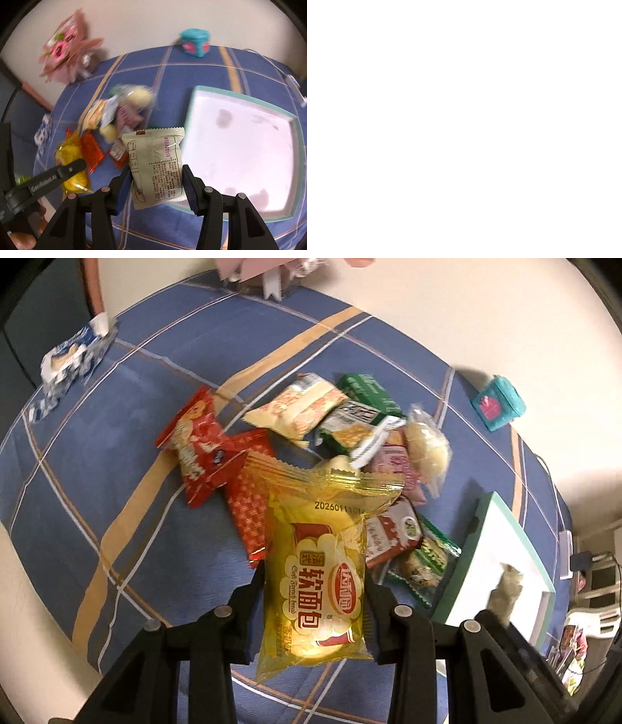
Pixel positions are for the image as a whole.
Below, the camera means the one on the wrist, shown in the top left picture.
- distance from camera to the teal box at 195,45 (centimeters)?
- 26.2 centimeters
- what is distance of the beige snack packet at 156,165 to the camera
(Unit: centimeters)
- 10.0 centimeters
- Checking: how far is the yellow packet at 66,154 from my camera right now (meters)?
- 0.147 meters
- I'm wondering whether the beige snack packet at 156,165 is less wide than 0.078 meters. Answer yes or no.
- yes
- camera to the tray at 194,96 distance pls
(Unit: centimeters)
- 21.0 centimeters
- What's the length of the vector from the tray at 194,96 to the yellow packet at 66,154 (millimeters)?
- 247 millimeters
